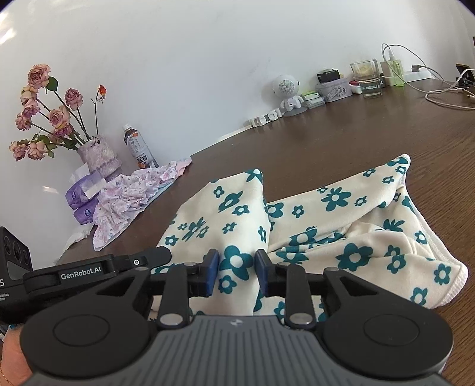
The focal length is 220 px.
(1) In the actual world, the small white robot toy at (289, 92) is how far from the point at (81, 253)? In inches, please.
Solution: Somewhere around 29.7 inches.
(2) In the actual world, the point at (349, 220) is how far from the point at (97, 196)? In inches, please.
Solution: Somewhere around 26.2 inches.
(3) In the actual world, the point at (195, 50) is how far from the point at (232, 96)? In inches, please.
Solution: Somewhere around 8.1 inches.
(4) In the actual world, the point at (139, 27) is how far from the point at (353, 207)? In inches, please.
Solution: Somewhere around 32.6 inches.
